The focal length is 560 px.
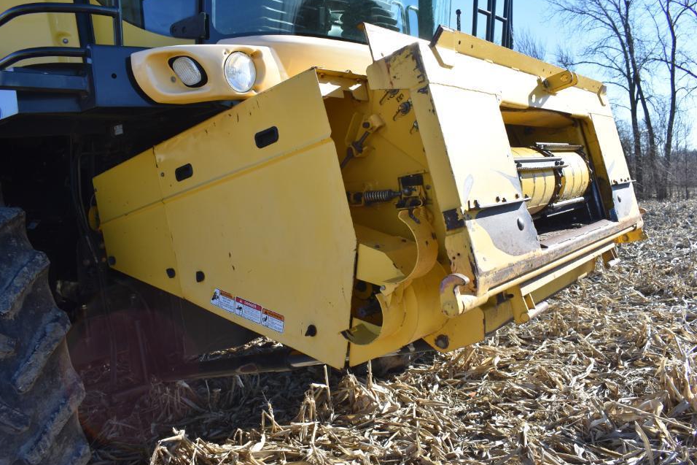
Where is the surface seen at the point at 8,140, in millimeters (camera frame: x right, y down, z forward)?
(-1620, -438, 2689)

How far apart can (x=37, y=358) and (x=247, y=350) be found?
6.17ft

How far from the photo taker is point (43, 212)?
8.88 feet

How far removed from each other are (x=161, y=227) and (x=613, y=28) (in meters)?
19.0

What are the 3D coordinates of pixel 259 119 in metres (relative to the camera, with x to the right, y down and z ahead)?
(-0.32, -0.41, 2.03)

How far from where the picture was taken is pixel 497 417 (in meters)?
2.46

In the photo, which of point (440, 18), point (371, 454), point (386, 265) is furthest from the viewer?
point (440, 18)

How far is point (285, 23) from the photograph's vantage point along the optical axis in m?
2.42

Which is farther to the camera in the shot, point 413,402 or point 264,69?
point 413,402

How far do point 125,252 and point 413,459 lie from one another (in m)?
1.54

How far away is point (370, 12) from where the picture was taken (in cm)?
275

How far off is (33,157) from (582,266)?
9.54 ft

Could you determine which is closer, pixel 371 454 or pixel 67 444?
pixel 67 444

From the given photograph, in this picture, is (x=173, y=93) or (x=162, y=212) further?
(x=162, y=212)

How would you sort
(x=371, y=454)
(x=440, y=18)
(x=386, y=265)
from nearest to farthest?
(x=386, y=265)
(x=371, y=454)
(x=440, y=18)

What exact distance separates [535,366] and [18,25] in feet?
9.87

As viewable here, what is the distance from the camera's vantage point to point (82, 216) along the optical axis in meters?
2.67

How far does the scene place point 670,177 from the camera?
16.3 metres

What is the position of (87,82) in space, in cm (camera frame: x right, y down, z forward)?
(-89, -51, 193)

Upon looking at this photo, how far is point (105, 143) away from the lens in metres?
2.60

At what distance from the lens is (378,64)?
6.51ft

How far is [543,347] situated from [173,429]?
2029mm

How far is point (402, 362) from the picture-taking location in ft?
9.89
